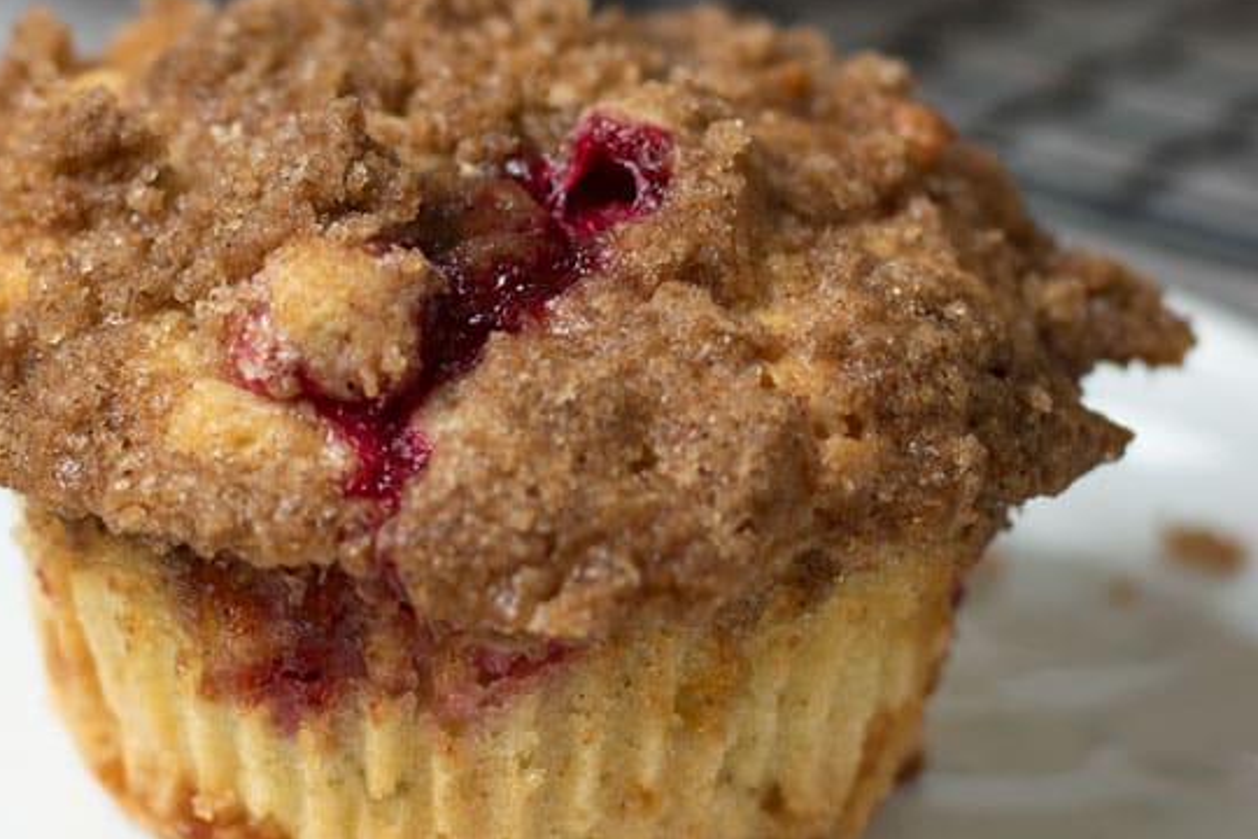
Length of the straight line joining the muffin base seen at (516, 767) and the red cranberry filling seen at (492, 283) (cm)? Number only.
3.1
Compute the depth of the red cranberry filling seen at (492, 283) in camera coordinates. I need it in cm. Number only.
30.4
